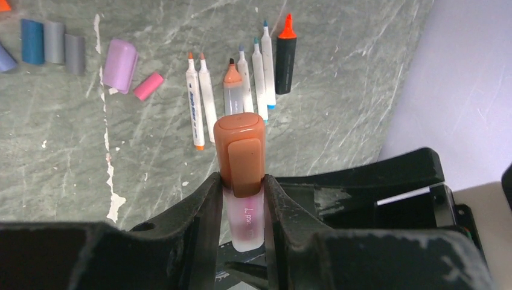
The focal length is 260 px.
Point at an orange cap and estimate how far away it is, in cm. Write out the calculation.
Pixel: (239, 128)
Opposite edges: (218, 159), (264, 152)
Apparent span = √((264 - 218)² + (159 - 152)²) = 47 px
Physical span ≈ 2.2 cm
Distance from the camera = focal length · physical span / apparent span = 260 · 2.2 / 47 = 12.2 cm
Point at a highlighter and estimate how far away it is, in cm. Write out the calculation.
Pixel: (287, 38)
Opposite edges: (284, 94), (287, 16)
Apparent span = √((287 - 284)² + (94 - 16)²) = 78 px
Physical span ≈ 9.6 cm
Distance from the camera = focal length · physical span / apparent span = 260 · 9.6 / 78 = 32.0 cm
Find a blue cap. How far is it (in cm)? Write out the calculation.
Pixel: (32, 42)
Opposite edges: (32, 20), (33, 64)
Apparent span = √((33 - 32)² + (64 - 20)²) = 44 px
Physical span ≈ 3.1 cm
Distance from the camera = focal length · physical span / apparent span = 260 · 3.1 / 44 = 18.3 cm
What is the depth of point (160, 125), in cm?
28.3
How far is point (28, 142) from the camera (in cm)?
21.9
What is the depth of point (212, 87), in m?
0.302
